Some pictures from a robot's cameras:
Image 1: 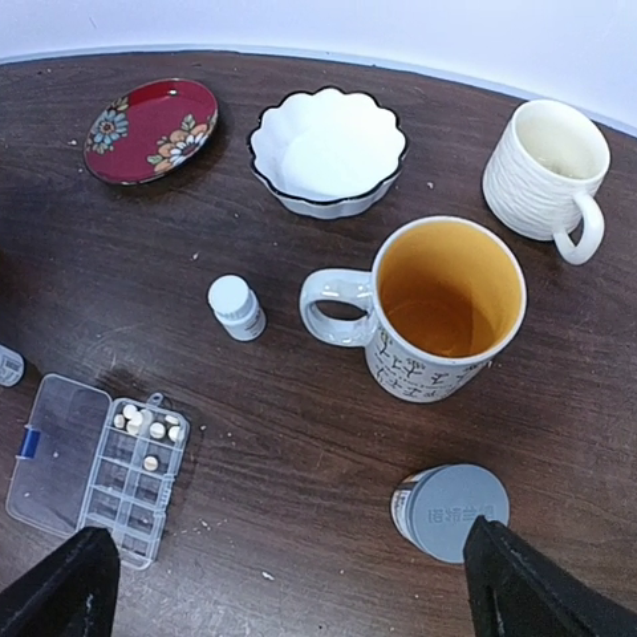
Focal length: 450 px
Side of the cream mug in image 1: right.
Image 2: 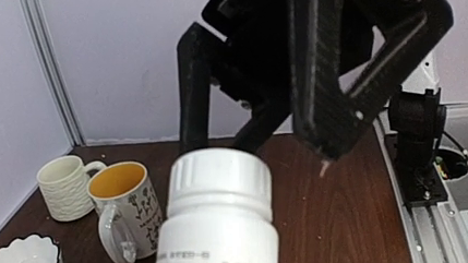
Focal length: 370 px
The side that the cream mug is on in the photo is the left.
